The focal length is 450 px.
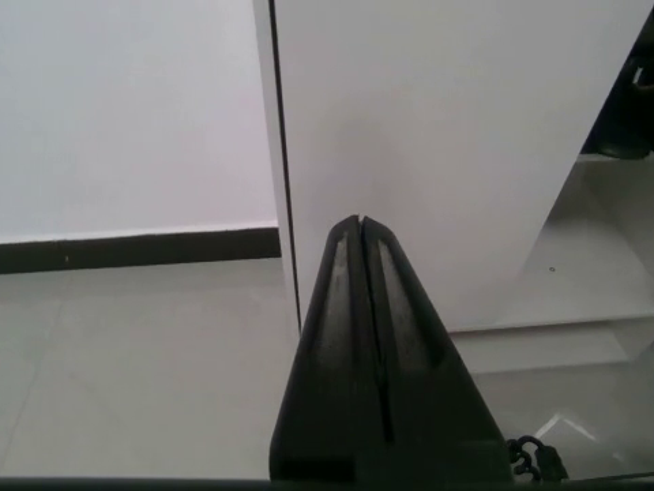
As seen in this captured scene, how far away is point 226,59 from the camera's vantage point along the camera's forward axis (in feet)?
1.604

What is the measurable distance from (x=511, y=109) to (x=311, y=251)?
7.21 inches

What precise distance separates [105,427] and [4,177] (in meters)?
0.346

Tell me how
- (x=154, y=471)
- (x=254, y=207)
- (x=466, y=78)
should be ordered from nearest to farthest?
(x=466, y=78)
(x=154, y=471)
(x=254, y=207)

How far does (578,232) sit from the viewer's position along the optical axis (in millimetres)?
561

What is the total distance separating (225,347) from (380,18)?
0.473 meters

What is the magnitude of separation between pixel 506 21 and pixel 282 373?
471mm

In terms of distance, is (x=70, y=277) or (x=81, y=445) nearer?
(x=81, y=445)

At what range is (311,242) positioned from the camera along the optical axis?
0.363 m

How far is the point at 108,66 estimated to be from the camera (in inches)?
19.01

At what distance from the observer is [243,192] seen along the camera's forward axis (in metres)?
0.616

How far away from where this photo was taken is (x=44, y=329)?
0.612 m

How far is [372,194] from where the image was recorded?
1.098 ft

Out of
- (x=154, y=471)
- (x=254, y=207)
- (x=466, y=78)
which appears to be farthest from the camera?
(x=254, y=207)

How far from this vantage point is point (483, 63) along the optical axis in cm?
26.9

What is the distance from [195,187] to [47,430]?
35.5 cm

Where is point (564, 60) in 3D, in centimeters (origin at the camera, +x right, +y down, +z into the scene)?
(14.7, -11.4, 27.4)

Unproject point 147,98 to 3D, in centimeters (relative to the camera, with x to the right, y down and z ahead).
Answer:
(-21.0, -17.1, 51.1)

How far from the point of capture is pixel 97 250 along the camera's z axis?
645 millimetres

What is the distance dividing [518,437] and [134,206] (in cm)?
58.6

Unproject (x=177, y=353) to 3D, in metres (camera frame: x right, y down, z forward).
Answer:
(-0.204, 0.147, 0.592)

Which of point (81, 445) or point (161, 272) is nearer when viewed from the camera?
point (81, 445)

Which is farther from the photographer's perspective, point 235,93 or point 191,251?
point 191,251
